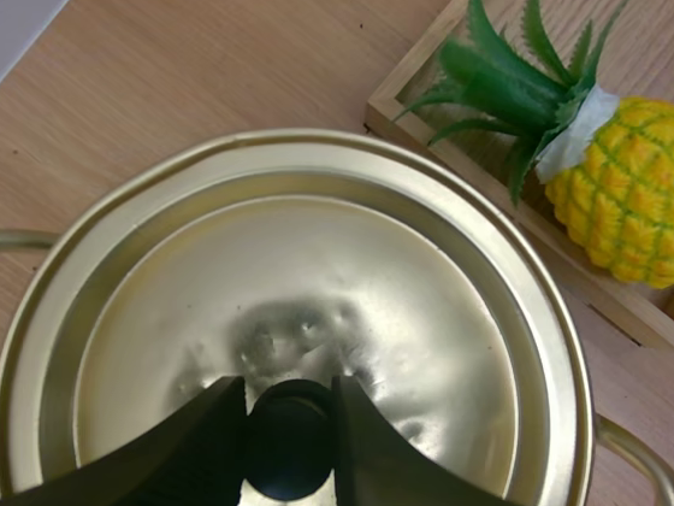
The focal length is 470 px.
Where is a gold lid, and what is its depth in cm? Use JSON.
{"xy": [307, 281], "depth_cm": 14.3}
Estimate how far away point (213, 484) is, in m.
0.099
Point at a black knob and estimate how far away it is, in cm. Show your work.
Pixel: (288, 456)
Endpoints: (288, 381), (288, 501)
Size in pixels = 501 - 381 = 120 px
Actual size ~ 3.1 cm
Depth = focal length * actual size / size in pixels = 470 * 3.1 / 120 = 12.1 cm
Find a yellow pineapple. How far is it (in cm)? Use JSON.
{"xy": [639, 190], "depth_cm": 15.0}
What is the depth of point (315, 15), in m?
0.217
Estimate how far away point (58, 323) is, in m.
0.133
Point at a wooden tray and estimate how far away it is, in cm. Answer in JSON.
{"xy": [427, 134], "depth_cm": 18.7}
